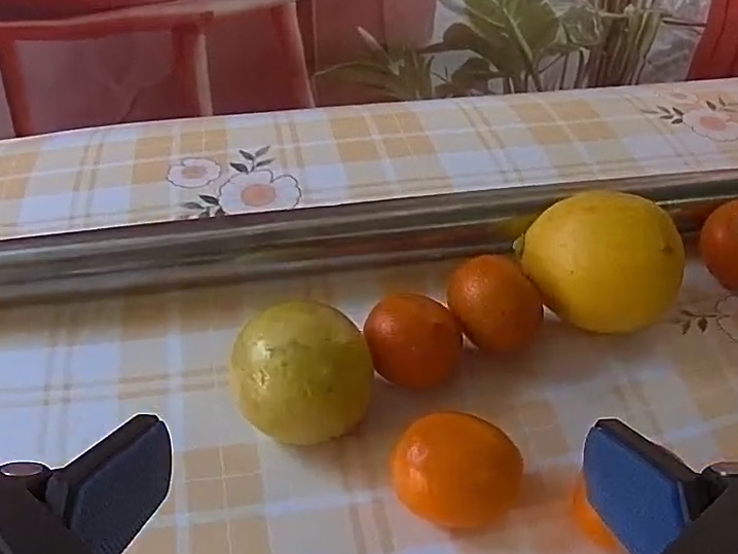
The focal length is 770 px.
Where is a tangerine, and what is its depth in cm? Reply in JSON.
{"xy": [458, 472], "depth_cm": 22.0}
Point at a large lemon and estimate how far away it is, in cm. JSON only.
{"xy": [601, 258], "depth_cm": 26.9}
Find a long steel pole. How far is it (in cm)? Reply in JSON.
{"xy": [179, 253], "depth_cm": 29.7}
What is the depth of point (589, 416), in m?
0.27
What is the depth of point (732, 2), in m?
0.71
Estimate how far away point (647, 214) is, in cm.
27.3
